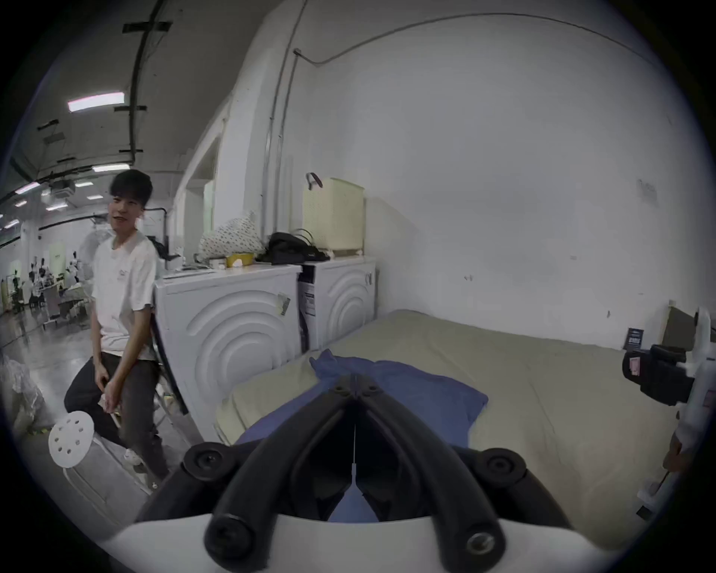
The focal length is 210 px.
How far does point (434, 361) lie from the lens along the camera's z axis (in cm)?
74.2

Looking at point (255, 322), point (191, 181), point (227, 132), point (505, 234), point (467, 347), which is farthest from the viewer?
point (191, 181)

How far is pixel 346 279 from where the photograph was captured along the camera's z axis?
1133mm

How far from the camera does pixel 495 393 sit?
1.706 ft

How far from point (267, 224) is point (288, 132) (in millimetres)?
917

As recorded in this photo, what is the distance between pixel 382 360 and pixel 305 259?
566 millimetres

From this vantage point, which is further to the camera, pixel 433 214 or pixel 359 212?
pixel 359 212

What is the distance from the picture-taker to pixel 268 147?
1435 millimetres

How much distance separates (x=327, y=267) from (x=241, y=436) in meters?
0.782

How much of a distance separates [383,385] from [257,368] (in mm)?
499

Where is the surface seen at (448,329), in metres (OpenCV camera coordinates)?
(0.480, 0.226, 1.056)

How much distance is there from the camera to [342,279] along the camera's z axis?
1.106 metres

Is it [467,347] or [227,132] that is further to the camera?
[227,132]

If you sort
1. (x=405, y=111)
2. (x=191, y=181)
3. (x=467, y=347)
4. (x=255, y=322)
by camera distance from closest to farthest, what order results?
(x=255, y=322), (x=467, y=347), (x=405, y=111), (x=191, y=181)

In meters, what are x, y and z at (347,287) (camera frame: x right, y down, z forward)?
(-0.059, 0.002, 1.150)

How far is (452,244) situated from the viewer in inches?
46.71

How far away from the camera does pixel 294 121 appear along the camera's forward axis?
5.065 ft

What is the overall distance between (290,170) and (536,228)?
1.928m

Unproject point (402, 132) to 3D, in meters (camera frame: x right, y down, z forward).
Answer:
(0.310, -1.090, 1.214)

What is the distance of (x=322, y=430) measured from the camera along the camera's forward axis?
6.6 cm

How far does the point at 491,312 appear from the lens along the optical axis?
1.097 meters

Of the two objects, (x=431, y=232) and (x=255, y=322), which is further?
(x=431, y=232)

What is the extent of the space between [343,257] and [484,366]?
0.956 meters
